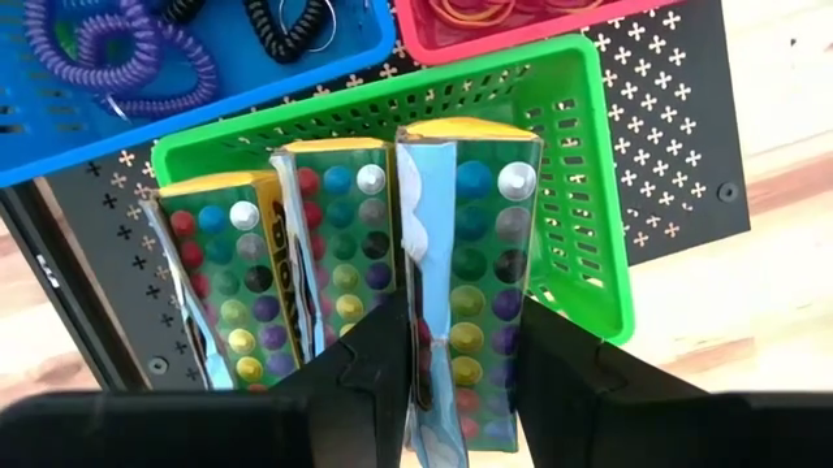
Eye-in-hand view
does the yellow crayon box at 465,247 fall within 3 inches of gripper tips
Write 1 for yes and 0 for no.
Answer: 1
